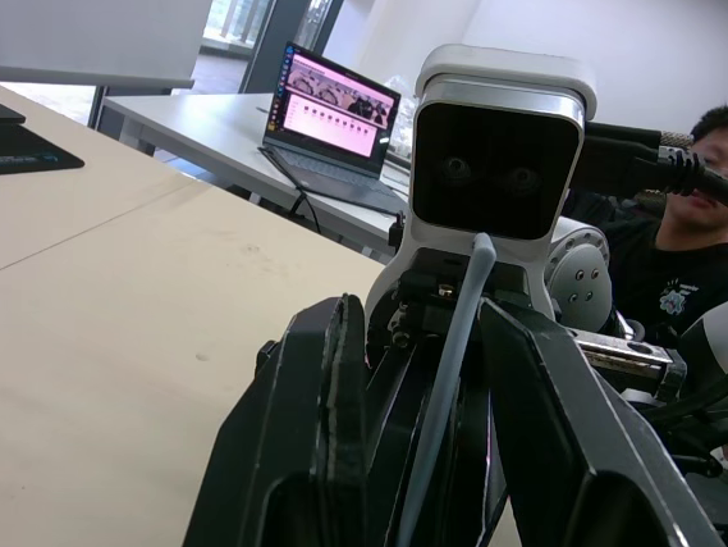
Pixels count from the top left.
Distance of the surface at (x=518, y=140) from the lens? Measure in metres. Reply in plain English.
Close to 0.118 metres.

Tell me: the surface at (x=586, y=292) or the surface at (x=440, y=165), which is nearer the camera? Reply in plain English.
Pretty sure it's the surface at (x=440, y=165).

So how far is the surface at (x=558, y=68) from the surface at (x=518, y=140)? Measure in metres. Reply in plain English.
0.019 metres or so.

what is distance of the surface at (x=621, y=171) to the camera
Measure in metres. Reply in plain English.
About 0.128 metres.

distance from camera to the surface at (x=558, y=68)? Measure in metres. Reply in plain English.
0.117 metres.

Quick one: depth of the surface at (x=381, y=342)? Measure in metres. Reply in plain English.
I'd say 0.144 metres.

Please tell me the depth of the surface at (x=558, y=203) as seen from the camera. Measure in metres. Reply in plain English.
The surface at (x=558, y=203) sits about 0.129 metres away.

